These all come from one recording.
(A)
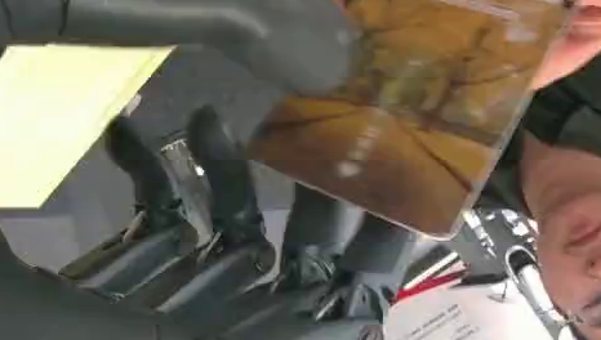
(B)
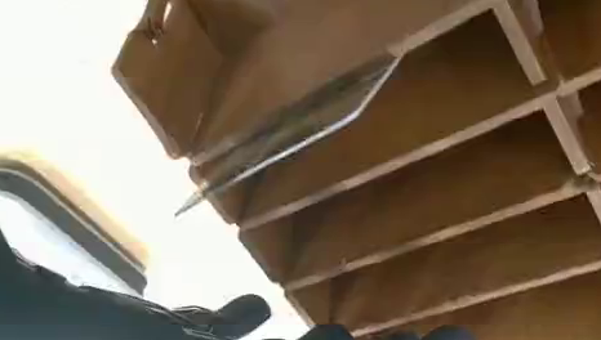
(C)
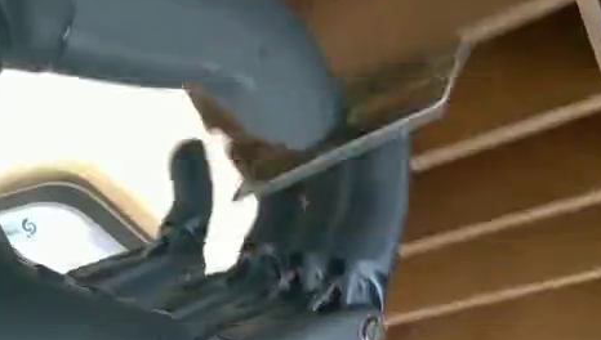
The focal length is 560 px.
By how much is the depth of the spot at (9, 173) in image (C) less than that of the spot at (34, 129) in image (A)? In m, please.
0.288 m
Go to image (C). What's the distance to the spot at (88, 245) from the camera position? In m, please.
roughly 0.357 m
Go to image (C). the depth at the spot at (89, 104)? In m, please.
roughly 0.296 m
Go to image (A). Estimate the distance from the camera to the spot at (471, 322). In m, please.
roughly 6.578 m
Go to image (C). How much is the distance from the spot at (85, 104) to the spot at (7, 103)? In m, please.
roughly 0.041 m
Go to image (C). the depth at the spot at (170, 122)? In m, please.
roughly 0.302 m
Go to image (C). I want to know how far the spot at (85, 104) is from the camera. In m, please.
roughly 0.296 m
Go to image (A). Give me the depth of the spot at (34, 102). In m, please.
roughly 0.592 m
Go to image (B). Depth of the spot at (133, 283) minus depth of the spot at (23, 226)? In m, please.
roughly 0.053 m
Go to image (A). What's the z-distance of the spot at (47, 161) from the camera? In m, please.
roughly 0.678 m
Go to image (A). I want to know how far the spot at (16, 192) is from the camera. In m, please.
roughly 0.700 m
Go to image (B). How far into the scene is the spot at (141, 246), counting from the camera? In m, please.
roughly 0.383 m
